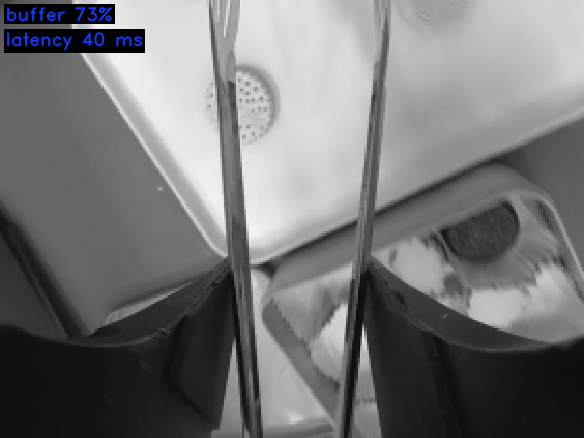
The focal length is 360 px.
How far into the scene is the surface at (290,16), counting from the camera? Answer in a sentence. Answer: From the lens, the surface at (290,16) is about 21.8 centimetres away.
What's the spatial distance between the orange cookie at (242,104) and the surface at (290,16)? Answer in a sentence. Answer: The straight-line distance between the orange cookie at (242,104) and the surface at (290,16) is 6.1 centimetres.
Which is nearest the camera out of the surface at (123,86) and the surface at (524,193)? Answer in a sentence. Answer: For the surface at (123,86) versus the surface at (524,193), closer to the camera is the surface at (524,193).
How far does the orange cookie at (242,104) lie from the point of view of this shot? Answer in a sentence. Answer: The distance from the camera to the orange cookie at (242,104) comes out to 23.6 centimetres.
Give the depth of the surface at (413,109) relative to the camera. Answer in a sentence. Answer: The distance between the lens and the surface at (413,109) is 22.3 centimetres.
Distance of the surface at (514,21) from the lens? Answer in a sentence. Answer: From where the picture was taken, the surface at (514,21) is about 19.6 centimetres away.
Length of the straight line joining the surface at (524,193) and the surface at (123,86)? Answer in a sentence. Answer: Measured point to point, the surface at (524,193) and the surface at (123,86) are 26.7 centimetres apart.
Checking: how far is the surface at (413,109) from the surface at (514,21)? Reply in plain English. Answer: Straight-line distance, the surface at (413,109) to the surface at (514,21): 6.8 centimetres.
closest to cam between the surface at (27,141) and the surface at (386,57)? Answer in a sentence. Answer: In this photo, of the surface at (27,141) and the surface at (386,57), the one closer to the camera is the surface at (386,57).
